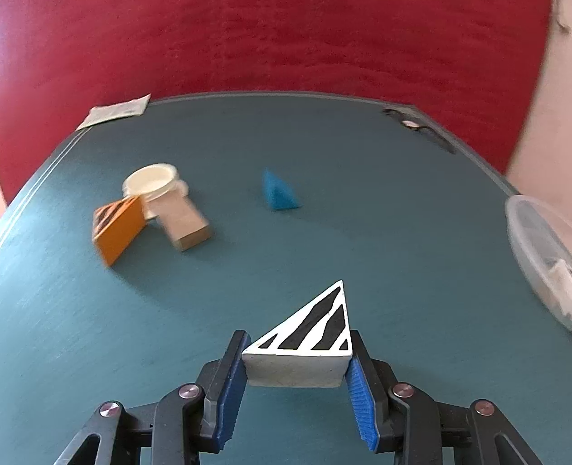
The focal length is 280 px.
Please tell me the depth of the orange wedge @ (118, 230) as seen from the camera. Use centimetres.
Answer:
Around 18.9 cm
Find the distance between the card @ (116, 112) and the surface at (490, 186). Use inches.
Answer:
Around 26.8 in
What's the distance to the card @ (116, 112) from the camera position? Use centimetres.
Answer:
Around 45.1 cm
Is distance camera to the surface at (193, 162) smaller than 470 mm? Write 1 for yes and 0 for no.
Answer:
1
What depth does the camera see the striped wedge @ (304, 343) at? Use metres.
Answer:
Around 0.098 m
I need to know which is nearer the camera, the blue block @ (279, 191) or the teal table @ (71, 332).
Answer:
The teal table
